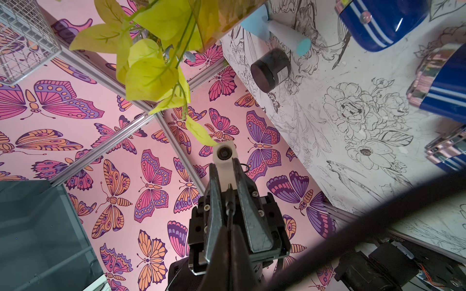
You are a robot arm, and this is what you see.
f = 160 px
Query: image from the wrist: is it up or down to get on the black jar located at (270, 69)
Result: up
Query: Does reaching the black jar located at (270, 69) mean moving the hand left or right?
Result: right
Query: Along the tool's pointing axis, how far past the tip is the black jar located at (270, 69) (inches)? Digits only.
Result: 12
